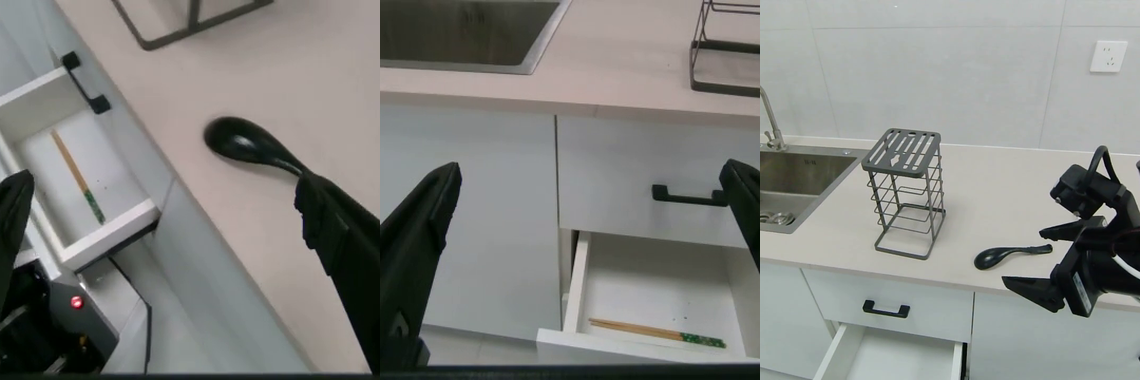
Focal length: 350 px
[request] Tell me the distance from the viewpoint to pixel x=90, y=280. [cm]
[reply] 77.8 centimetres from the camera.
[request] Work out how far the spoon at pixel x=245, y=143 is from the camera's viewpoint. [cm]
[reply] 28.2 centimetres from the camera.
[request] I'm trying to figure out if pixel x=76, y=301 or pixel x=209, y=302 is closer to the camera. Which?
[reply] Going with pixel x=209, y=302.
[request] Could you estimate how far pixel x=350, y=114 is from the camera in cm?
[reply] Around 33.6 centimetres.
[request] What distance is there between pixel x=305, y=317 and pixel x=217, y=164 in cm?
[reply] I'd say 13.5 centimetres.
[request] pixel x=217, y=164 or pixel x=356, y=83 nearer to camera
[reply] Pixel x=217, y=164, it seems.
[request] Is pixel x=305, y=317 in excess of 10 centimetres from the lens? (Y/N)
[reply] Y
